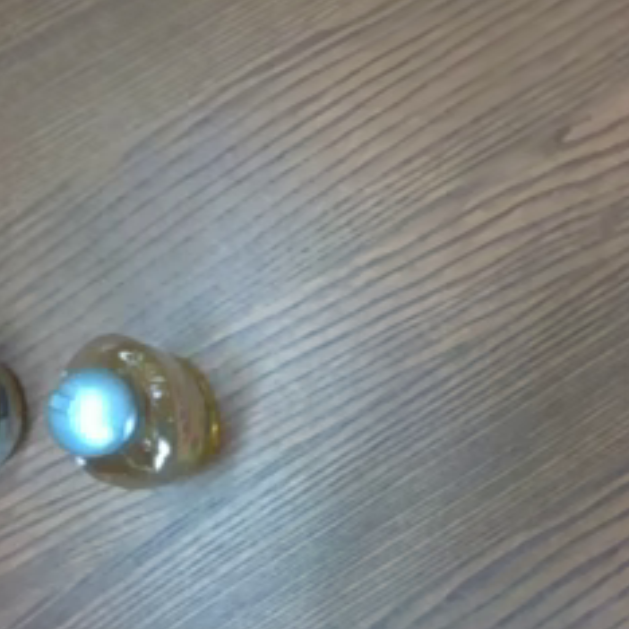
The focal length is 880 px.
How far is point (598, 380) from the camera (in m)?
0.444
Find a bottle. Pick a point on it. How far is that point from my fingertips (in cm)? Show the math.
Where the fingertips would meet: at (264, 566), depth ≈ 9.5 cm
Bottle: at (133, 420), depth ≈ 36.6 cm
Forward = object depth - fingertip depth = 36.6 - 9.5 = 27.1 cm
Right of the fingertips ≈ -5.6 cm
Down from the fingertips ≈ 3.8 cm
Distance = √(forward² + right² + down²) = √(27.1² + (-5.6)² + 3.8²) = 27.9 cm
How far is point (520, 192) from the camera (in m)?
0.467
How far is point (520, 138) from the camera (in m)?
0.474
